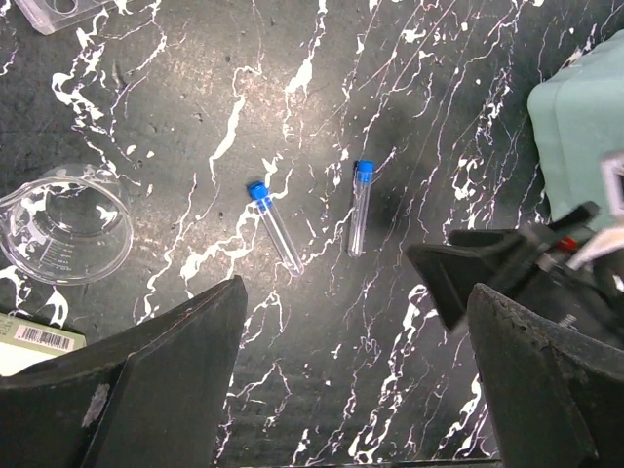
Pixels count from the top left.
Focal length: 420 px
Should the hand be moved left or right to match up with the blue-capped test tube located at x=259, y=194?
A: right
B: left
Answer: B
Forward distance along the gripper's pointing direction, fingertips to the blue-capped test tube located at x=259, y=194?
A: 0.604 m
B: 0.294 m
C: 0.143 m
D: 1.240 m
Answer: C
